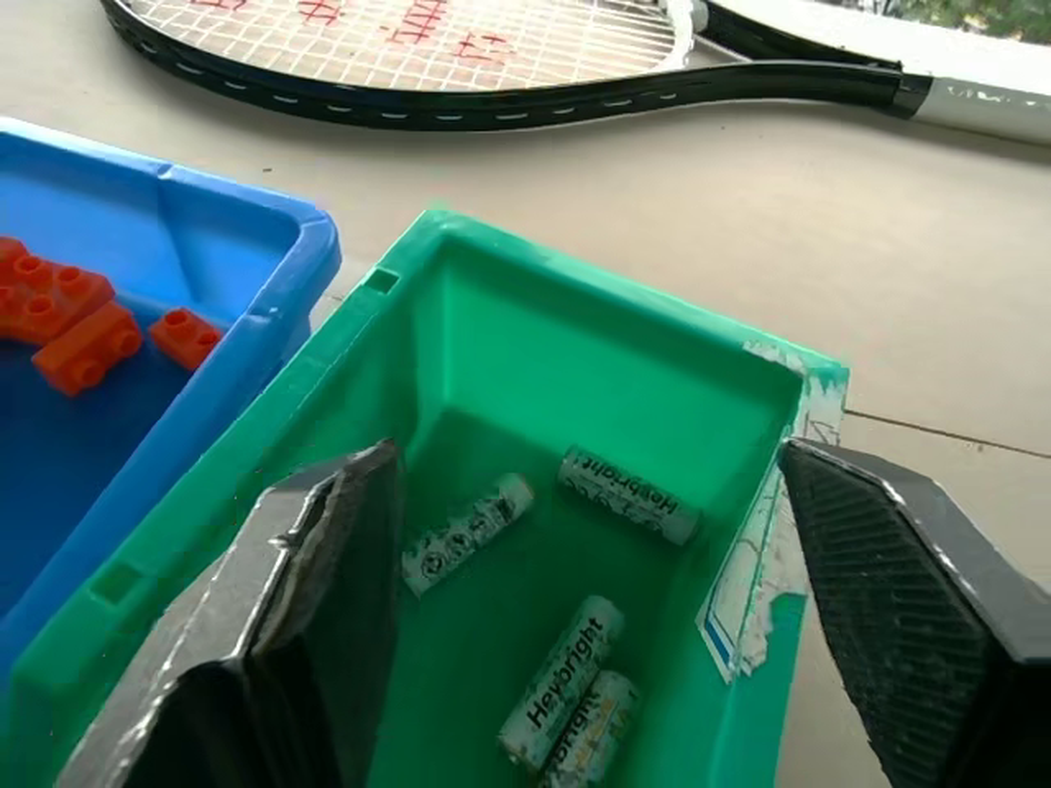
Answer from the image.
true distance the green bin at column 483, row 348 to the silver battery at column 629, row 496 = 0.065m
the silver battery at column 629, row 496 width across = 0.013m
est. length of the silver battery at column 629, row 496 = 0.046m
